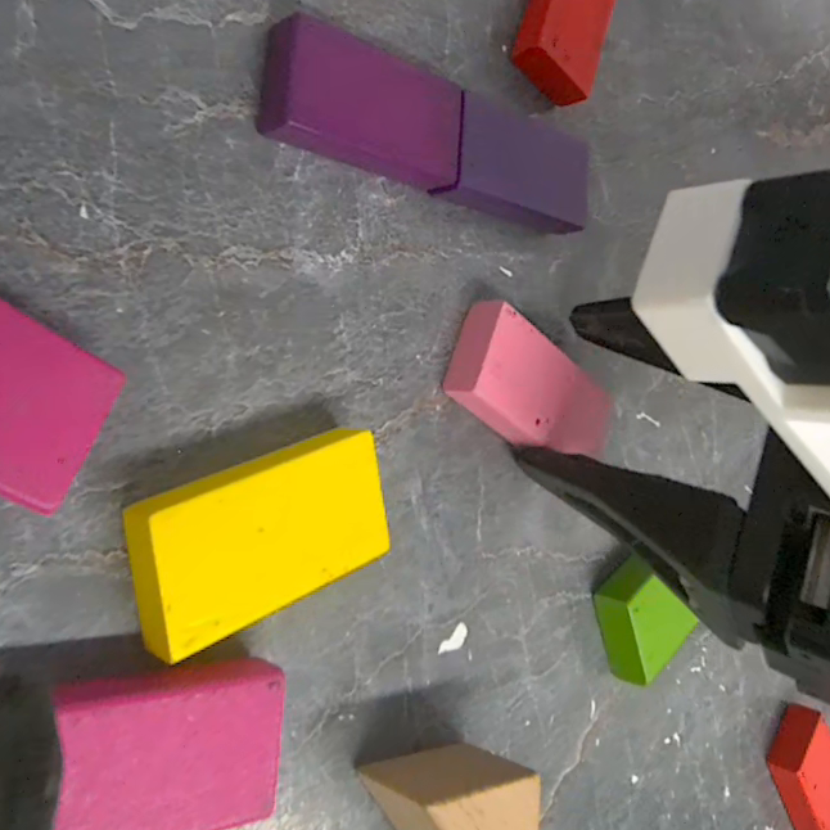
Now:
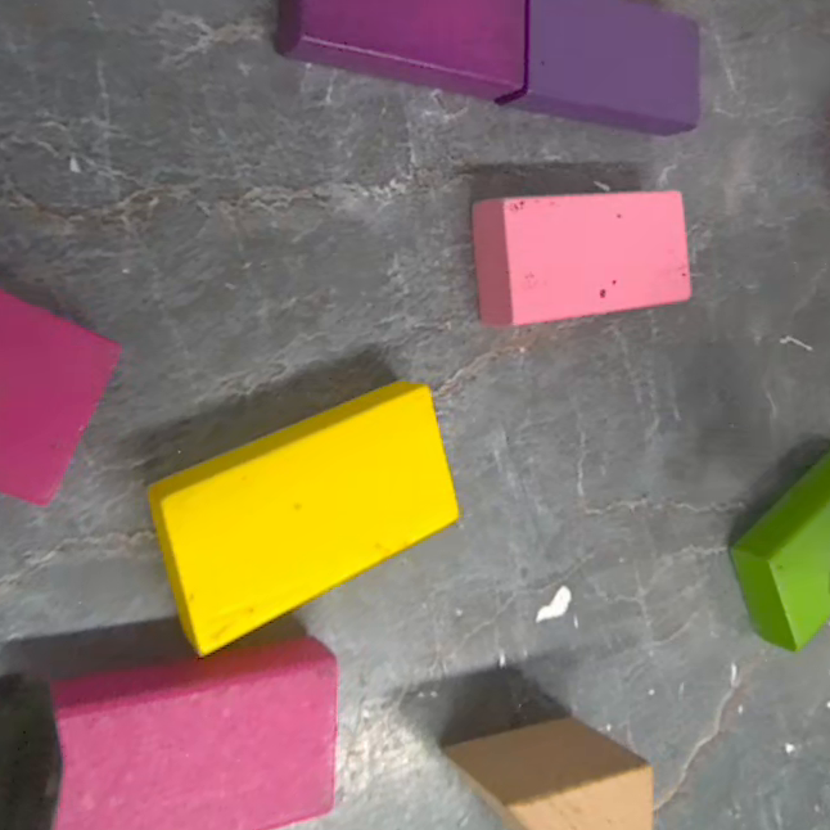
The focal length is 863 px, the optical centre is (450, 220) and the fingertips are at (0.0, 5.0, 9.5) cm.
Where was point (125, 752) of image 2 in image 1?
[102, 751]
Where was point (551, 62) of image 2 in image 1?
[477, 163]
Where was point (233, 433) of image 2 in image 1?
[201, 464]
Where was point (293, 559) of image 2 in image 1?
[254, 578]
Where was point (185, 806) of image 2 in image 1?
[149, 806]
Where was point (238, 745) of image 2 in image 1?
[198, 750]
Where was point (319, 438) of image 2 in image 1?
[279, 470]
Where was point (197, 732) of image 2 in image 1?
[164, 736]
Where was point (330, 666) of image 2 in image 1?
[279, 679]
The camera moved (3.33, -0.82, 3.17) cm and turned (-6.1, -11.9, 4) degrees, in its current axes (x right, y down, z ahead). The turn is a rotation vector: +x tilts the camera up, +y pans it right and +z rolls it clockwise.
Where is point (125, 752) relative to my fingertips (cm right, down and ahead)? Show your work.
In image 1: (102, 751)
Lens distortion: small
Without the rotation = (102, 751) rotated by (6.1, 11.9, -4) degrees = (340, 622)
Disparity in x = 340 - 125 = 215 px
Pixels from centre = 340 - 450 = -110 px
Depth = (focal length * move right - pixels from centre * move ahead) / disparity = (863 * 3.33 - (-110) * 3.17) / 215 = (2873.79 - (-348.7)) / 215 = 3222.49 / 215 = 15.0 cm
Right of the camera ~ -5.7 cm
Down from the camera ~ 8.6 cm
Offset = (right, down, depth) - fingertips = (-5.7, 8.6, 15.0) - (0.0, 5.0, 9.5) = (-5.7, 3.6, 5.5) cm
Would closing now pinch that exact spot? no
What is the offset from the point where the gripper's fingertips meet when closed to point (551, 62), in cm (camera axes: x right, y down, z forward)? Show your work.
In image 1: (477, 163)
Lens distortion: small
Without the rotation = (477, 163) rotated by (6.1, 11.9, -4) degrees = (654, 58)
Disparity in x = 654 - 551 = 103 px
Pixels from centre = 654 - 450 = 204 px
Depth = (focal length * move right - pixels from centre * move ahead) / disparity = (863 * 3.33 - 204 * 3.17) / 103 = (2873.79 - 646.68) / 103 = 2227.11 / 103 = 21.6 cm
Right of the camera ~ 2.5 cm
Down from the camera ~ -3.7 cm
Offset = (right, down, depth) - fingertips = (2.5, -3.7, 21.6) - (0.0, 5.0, 9.5) = (2.5, -8.7, 12.1) cm
Would closing now pinch that exact spot? no
